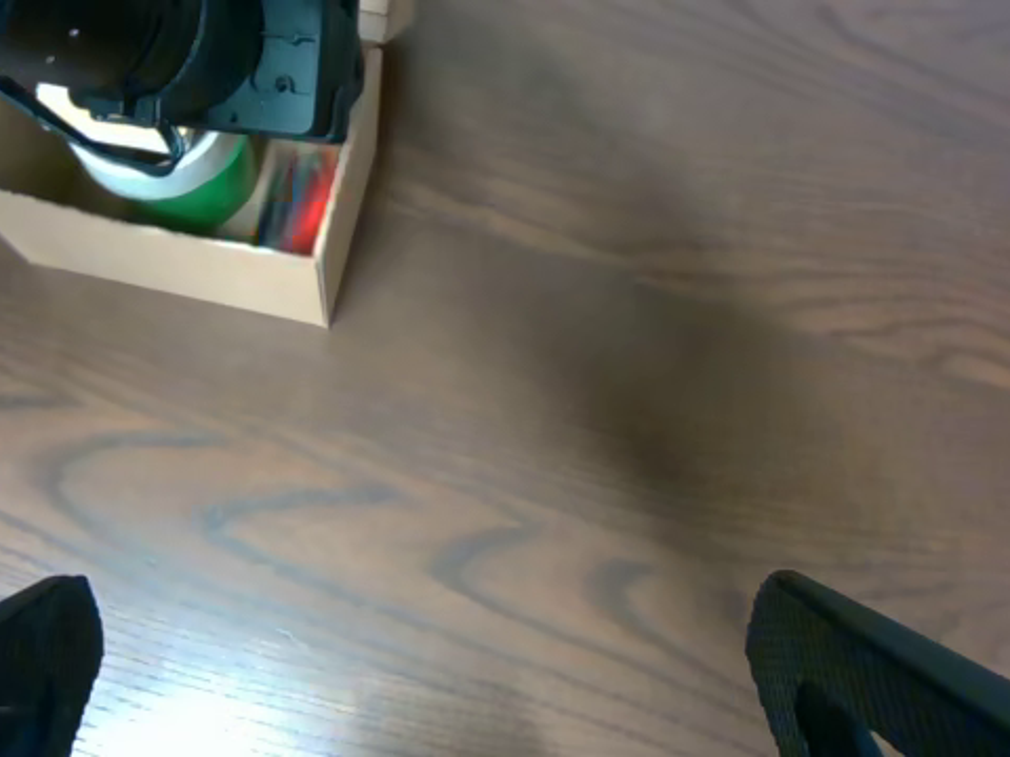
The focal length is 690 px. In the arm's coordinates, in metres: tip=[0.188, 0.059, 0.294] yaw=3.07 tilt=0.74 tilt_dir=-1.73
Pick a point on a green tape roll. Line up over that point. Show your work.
Green tape roll: pixel (211, 177)
Spot straight below the gripper: (376, 602)
Gap right in the picture ≈ -0.102 m
Gap up in the picture ≈ 0.227 m
Picture right, in the arm's axes = (cos(yaw), sin(yaw)) = (cos(3.07), sin(3.07)) = (-0.997, 0.072)
Picture up, in the arm's axes = (-sin(yaw), cos(yaw)) = (-0.072, -0.997)
Move = gap right * picture right + gap up * picture up = -0.102 * (-0.997, 0.072) + 0.227 * (-0.072, -0.997) = (0.085, -0.234) m
Target = tip + move = (0.188, 0.059) + (0.085, -0.234) = (0.273, -0.175) m
Distance to move = sqrt(0.085^2 + (-0.234)^2) = 0.249 m
Lined up before the move (within 0.02 m)? 0.249 >= 0.02, so no
